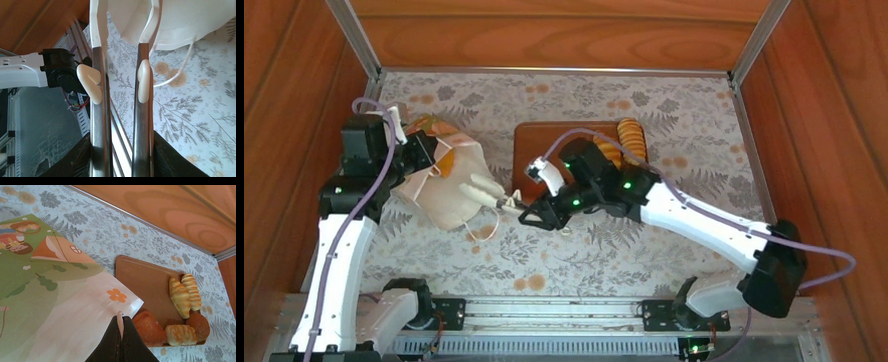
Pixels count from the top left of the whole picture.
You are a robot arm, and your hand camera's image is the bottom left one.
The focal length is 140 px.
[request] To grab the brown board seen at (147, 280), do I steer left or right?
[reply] right
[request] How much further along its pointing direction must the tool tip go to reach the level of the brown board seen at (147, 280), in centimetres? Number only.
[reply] 36.2
